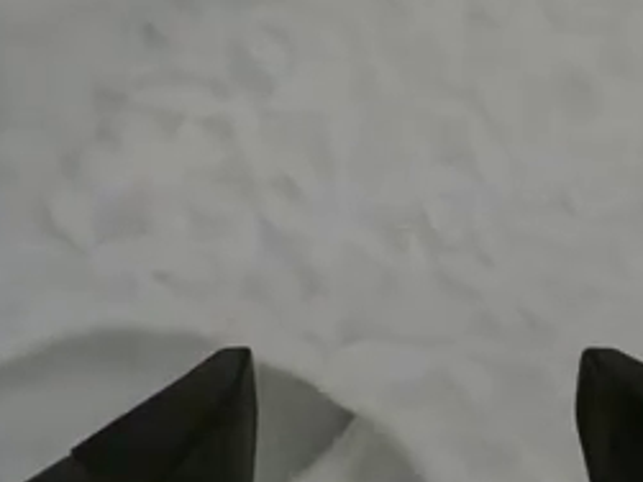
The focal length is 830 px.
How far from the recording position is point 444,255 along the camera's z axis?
0.235 metres

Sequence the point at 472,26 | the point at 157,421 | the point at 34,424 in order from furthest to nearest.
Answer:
the point at 472,26 > the point at 34,424 > the point at 157,421

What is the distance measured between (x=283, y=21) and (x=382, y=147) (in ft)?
0.144

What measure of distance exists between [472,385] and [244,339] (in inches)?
2.70

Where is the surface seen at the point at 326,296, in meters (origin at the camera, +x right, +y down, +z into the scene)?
(0.001, 0.014, 0.216)

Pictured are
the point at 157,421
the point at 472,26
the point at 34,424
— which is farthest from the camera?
the point at 472,26

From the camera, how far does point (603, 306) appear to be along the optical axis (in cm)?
25.8

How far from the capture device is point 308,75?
0.227m

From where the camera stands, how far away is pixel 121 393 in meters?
0.190

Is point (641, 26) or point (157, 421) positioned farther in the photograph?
point (641, 26)

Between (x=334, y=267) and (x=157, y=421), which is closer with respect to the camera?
(x=157, y=421)

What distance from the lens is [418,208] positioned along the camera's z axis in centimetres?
23.4

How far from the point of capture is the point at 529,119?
0.258 metres

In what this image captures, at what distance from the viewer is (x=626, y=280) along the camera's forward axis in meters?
0.264

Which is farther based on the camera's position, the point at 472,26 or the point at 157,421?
the point at 472,26

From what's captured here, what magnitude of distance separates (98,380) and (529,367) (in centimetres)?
12.3

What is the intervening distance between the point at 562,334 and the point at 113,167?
139 mm

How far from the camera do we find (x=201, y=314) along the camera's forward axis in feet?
0.660

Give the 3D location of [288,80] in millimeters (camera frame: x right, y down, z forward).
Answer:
(-9, -43, 224)

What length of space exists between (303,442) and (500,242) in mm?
85

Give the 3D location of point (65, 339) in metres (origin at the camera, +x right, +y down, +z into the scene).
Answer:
(-0.057, 0.022, 0.187)

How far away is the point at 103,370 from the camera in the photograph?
18.9 cm

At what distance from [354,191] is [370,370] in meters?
0.048
